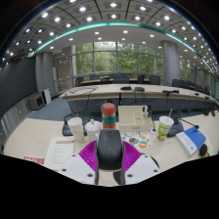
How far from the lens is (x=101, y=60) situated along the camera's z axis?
4.47m

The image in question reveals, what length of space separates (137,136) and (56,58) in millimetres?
6047

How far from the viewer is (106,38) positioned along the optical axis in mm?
3308

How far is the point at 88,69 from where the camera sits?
15.366 feet

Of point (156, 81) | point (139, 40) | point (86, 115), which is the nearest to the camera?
point (86, 115)

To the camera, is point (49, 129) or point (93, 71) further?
point (93, 71)

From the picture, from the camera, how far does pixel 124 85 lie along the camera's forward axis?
83.03 inches

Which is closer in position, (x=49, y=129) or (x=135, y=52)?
(x=49, y=129)

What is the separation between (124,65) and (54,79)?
4501 mm

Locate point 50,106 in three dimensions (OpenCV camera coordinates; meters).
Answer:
(-2.765, -0.147, 3.291)

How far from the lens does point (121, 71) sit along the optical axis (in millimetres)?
4805

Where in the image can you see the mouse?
(109, 146)

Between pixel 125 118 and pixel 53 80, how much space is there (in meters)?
5.51

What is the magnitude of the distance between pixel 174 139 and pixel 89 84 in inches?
134.16

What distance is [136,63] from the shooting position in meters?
4.59

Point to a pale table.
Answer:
(34,142)

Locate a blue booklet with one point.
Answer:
(193, 139)

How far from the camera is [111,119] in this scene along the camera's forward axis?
39.3 cm

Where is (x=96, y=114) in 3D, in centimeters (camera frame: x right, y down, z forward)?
(-34.2, 14.5, 218.5)

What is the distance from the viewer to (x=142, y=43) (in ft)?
11.92

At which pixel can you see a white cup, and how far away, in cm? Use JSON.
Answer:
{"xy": [76, 126], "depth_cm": 40.1}
